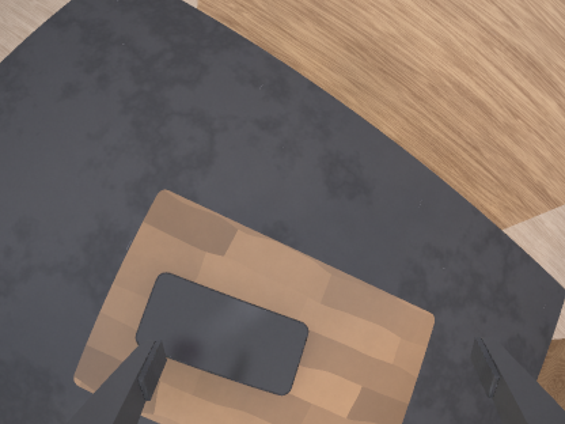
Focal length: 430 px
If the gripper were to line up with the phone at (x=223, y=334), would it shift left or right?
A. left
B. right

A. left

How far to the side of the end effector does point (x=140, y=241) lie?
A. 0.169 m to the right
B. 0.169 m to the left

B. 0.169 m to the left

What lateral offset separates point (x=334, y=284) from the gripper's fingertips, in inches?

0.7 in to the right

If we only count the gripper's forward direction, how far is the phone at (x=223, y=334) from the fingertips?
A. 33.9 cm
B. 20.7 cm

B. 20.7 cm

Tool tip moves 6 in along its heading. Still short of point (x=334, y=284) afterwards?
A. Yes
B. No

A. Yes

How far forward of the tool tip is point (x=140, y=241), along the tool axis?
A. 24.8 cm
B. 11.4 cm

A. 24.8 cm

